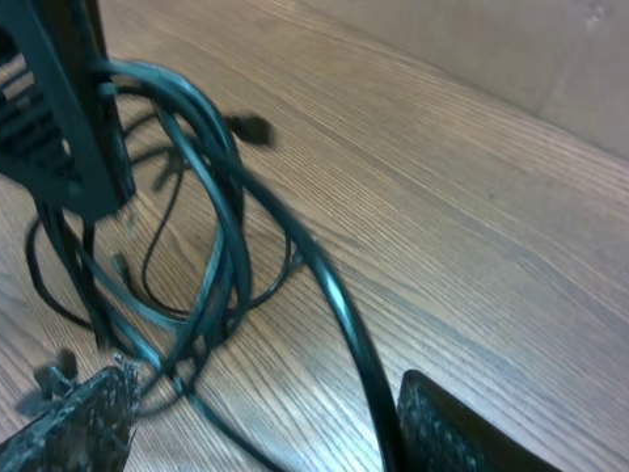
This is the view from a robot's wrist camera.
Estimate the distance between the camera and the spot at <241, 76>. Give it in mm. about 565 millimetres
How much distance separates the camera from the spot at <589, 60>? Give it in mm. about 429 millimetres
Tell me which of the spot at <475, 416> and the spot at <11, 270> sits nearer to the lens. the spot at <475, 416>
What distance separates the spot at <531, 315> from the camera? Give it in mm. about 383 millimetres
